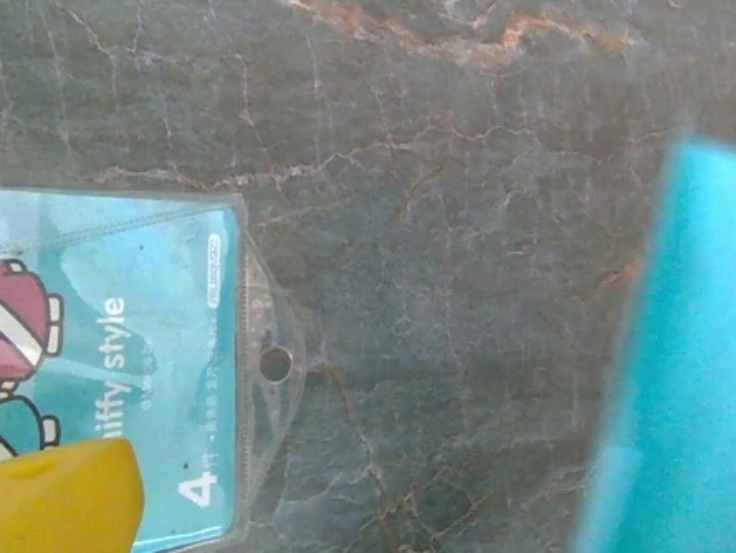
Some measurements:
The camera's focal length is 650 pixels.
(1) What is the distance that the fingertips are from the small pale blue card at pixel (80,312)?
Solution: 9.3 cm.
